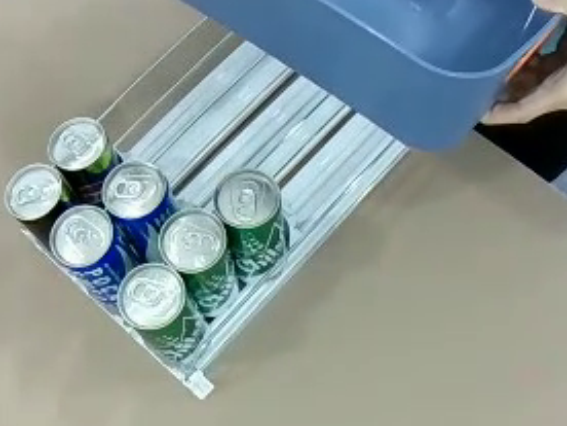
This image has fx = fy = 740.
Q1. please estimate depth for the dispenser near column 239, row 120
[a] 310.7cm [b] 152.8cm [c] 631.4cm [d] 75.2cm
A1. d

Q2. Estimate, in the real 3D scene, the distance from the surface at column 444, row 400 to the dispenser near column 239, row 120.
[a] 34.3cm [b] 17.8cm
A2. a

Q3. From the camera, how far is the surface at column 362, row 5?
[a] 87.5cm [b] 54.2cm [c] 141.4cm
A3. b

